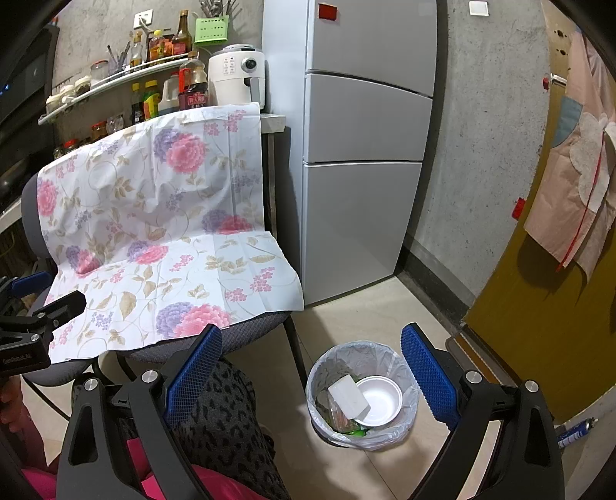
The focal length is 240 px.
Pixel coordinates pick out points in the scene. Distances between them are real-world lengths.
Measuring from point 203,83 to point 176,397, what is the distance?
2.974 feet

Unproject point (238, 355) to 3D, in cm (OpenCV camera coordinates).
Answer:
(-26.8, 35.0, 81.5)

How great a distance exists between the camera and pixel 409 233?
43.46 inches

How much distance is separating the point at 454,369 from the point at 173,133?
2.286 feet

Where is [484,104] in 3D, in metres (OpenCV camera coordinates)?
(0.615, -0.559, 0.523)

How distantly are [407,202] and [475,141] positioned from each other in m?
0.391

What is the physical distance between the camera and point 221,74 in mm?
608

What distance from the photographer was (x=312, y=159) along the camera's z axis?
24.36 inches

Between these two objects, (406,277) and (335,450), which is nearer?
(335,450)

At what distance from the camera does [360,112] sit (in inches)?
22.76

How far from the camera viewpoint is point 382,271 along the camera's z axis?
110.3 cm

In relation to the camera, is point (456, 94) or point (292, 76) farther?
point (456, 94)

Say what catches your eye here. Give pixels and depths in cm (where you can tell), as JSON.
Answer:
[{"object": "spray can", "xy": [576, 429]}, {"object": "grey fridge", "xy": [366, 146], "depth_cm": 66.2}, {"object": "small trash bin", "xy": [362, 396], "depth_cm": 51.7}, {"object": "brown door", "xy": [539, 308]}]

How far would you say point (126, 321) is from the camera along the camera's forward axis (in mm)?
354

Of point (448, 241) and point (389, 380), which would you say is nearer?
point (389, 380)

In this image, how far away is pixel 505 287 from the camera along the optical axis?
2.036 ft

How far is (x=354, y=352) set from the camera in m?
0.577

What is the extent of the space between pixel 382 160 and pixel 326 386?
729 mm
